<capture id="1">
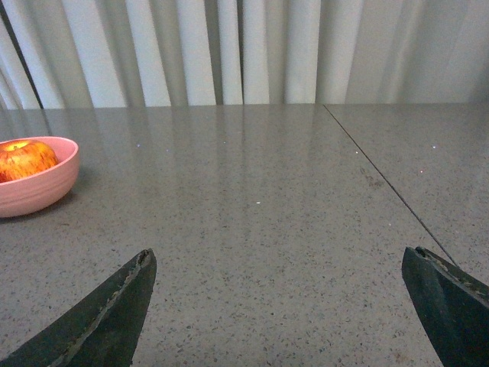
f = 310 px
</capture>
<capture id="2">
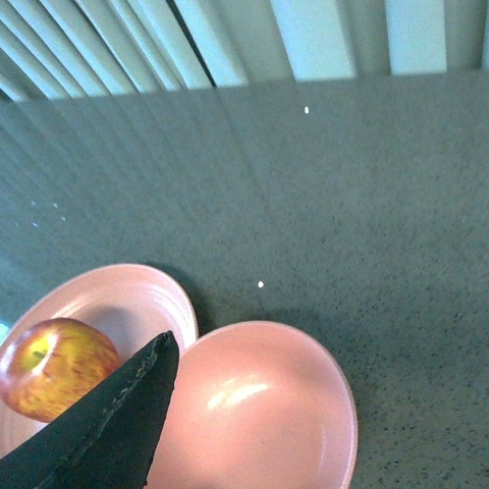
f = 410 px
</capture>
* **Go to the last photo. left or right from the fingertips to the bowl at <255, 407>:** left
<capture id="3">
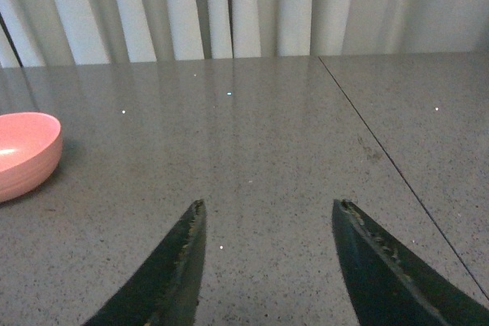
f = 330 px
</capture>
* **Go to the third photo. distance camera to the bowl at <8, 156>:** 39.6 centimetres
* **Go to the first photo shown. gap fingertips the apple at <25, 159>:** 33.2 centimetres
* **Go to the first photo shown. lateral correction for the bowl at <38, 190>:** left
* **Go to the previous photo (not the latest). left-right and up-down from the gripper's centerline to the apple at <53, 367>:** left by 17.1 centimetres, down by 13.3 centimetres
